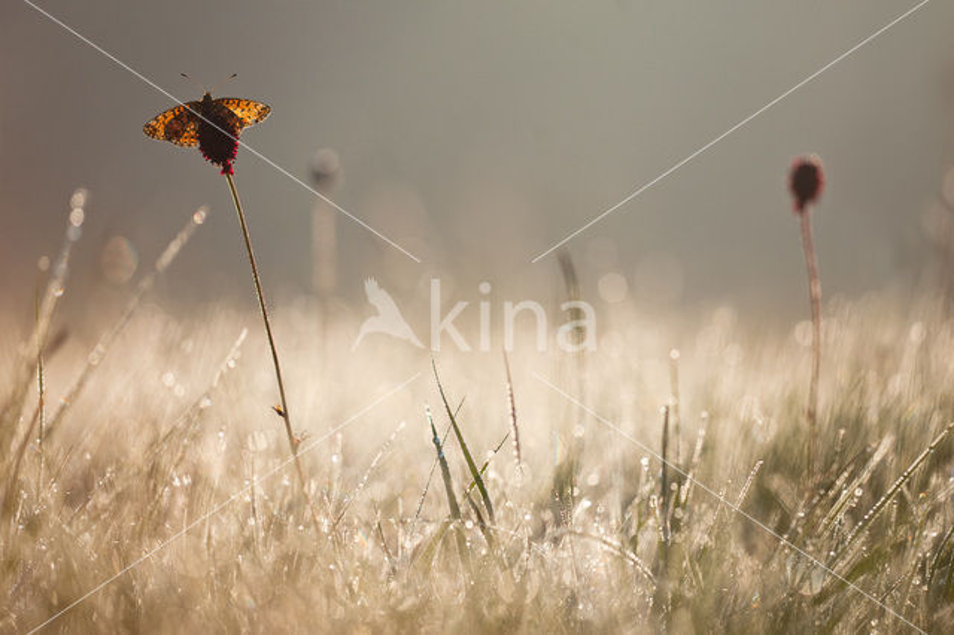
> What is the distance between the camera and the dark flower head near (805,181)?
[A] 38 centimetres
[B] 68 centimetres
A
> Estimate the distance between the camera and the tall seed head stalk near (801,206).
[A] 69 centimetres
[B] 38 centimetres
B
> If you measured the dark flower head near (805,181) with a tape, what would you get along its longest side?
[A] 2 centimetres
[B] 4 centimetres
A
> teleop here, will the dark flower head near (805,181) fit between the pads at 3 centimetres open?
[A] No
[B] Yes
B
